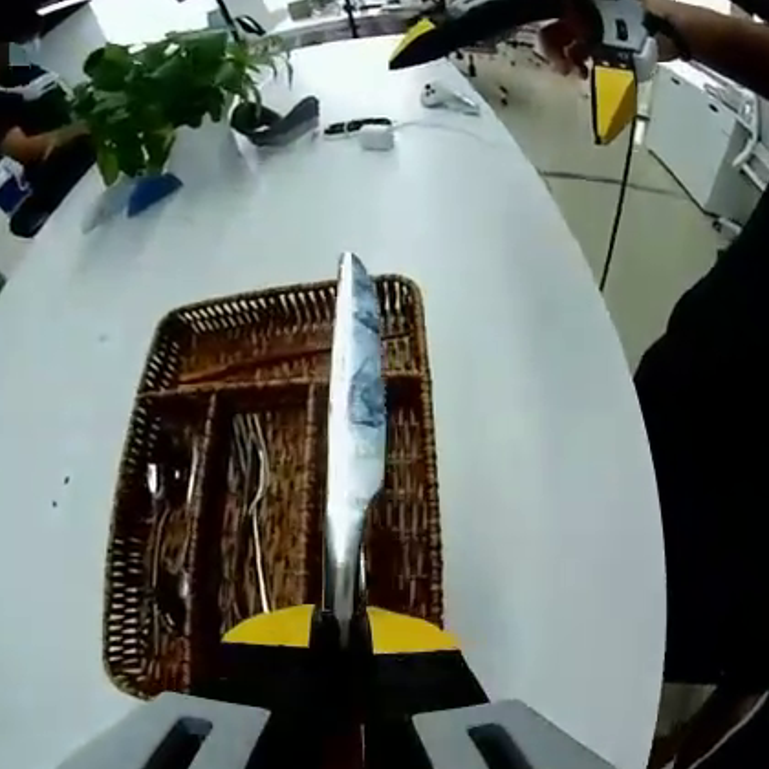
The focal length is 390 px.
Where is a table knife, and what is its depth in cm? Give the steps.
Pixel: (354, 412)
Opposite edges: (329, 448), (386, 449)
Size in the image = √((386 - 329)² + (449 - 448)²) = 57 px
Physical size ≈ 1.9 cm
Distance from the camera = focal length · physical size / size in the image = 390 · 1.9 / 57 = 13.0 cm
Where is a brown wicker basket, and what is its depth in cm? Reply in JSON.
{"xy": [279, 299], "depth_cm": 33.9}
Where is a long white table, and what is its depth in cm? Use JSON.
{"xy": [515, 403], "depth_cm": 29.9}
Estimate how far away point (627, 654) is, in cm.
19.8
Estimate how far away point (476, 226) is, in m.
0.388
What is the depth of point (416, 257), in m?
0.383
